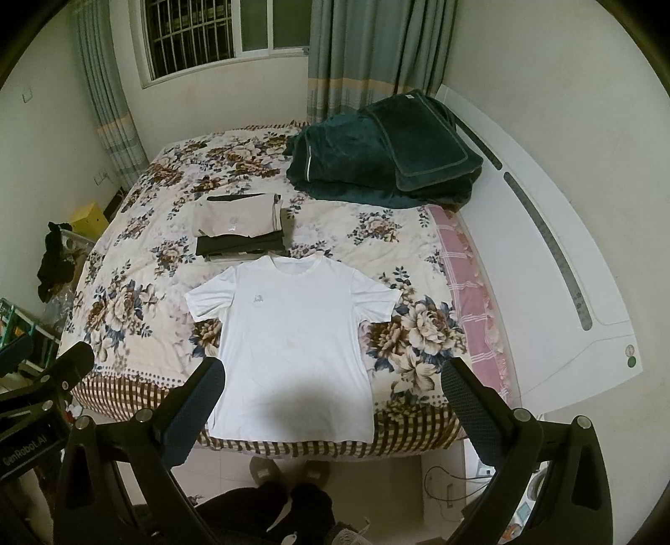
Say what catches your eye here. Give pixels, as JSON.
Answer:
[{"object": "white headboard", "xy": [557, 260]}]

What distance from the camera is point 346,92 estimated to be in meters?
1.416

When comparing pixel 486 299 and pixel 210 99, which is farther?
pixel 210 99

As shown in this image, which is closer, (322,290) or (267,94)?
(322,290)

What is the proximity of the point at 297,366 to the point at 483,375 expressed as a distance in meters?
0.609

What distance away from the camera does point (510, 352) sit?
78.4cm

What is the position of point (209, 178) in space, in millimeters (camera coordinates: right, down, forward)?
(-649, -563, 1154)

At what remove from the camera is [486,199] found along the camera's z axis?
0.967 m

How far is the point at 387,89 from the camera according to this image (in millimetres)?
1355

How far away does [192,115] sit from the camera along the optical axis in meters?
1.466

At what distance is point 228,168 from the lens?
1.198 meters

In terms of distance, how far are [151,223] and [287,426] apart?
3.527 ft

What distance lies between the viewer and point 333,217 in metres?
1.035

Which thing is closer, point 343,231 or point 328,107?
point 343,231

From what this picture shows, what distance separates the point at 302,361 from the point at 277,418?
0.186 meters

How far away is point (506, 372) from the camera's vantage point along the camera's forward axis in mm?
742

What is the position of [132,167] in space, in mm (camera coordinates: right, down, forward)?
(-1808, -1072, 1598)

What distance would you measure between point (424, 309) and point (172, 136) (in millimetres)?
2272
